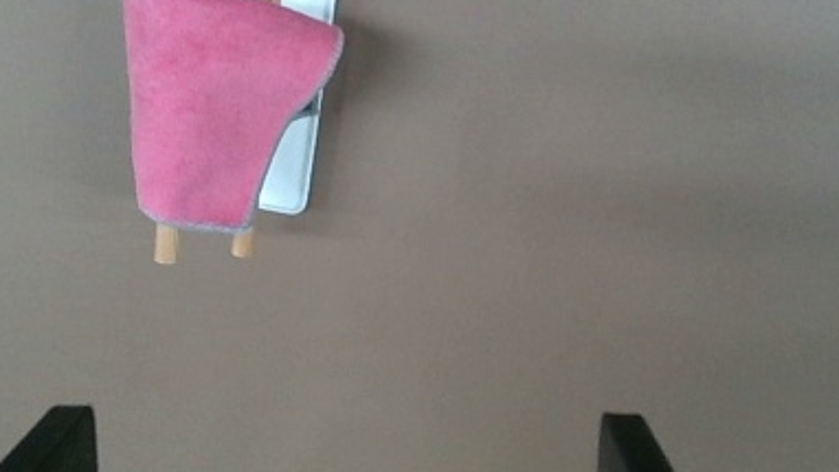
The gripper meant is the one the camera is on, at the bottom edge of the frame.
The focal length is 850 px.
fingertip approach offset of the cloth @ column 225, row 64 - 318 mm
the cloth left/right of gripper - left
